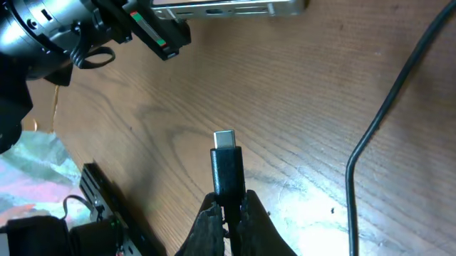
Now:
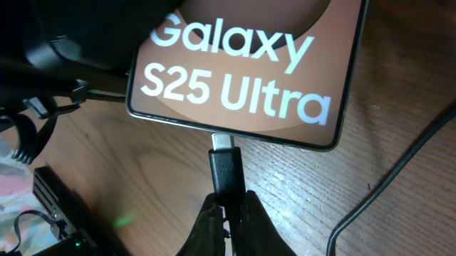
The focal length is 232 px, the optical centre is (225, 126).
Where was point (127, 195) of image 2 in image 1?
[159, 177]
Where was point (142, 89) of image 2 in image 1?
out of view
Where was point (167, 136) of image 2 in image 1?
[198, 114]
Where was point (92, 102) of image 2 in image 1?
[137, 97]
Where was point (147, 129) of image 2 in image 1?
[182, 112]
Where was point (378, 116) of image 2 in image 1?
[380, 60]
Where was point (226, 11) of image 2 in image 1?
moved
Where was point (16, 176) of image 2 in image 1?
[66, 184]
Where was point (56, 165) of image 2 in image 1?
[101, 160]
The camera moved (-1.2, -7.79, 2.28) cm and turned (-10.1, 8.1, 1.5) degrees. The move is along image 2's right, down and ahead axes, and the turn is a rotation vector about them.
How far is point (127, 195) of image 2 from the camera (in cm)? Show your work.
In image 1: (159, 177)
Lens distortion: small
Corrected for the turn = (159, 177) rotated by (10.1, -8.1, -1.5) degrees = (125, 139)
Parallax in y = 139 − 195 = -56 px
Pixels from centre = 139 − 126 = 13 px
Depth = (focal length × move down − pixels from centre × move ahead) / parallax = (232 × (-7.79) − 13 × 2.28) / (-56) = (-1807.28 − 29.64) / (-56) = -1836.92 / (-56) = 32.8 cm
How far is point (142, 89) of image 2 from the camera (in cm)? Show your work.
In image 1: out of view, so can't triangulate
Depth ≈ 8.2 cm
